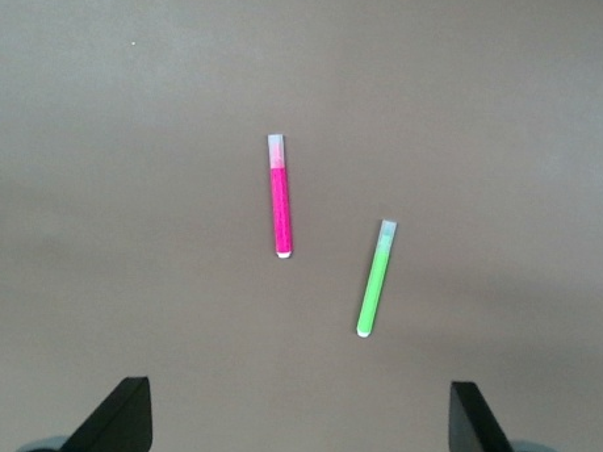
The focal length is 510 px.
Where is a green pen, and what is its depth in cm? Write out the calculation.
Location: (386, 229)
Endpoints: (362, 337), (390, 220)
Size in the image = √((390 - 362)² + (337 - 220)²) = 120 px
Actual size ≈ 13.4 cm
Distance from the camera = focal length × actual size / size in the image = 510 × 13.4 / 120 = 57.0 cm
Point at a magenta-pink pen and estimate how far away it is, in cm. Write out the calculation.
Location: (281, 225)
Endpoints: (275, 134), (284, 258)
Size in the image = √((284 - 275)² + (258 - 134)²) = 124 px
Actual size ≈ 13.4 cm
Distance from the camera = focal length × actual size / size in the image = 510 × 13.4 / 124 = 55.1 cm
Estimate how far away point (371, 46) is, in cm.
53.2
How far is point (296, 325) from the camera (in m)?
0.572
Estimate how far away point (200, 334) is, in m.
0.573
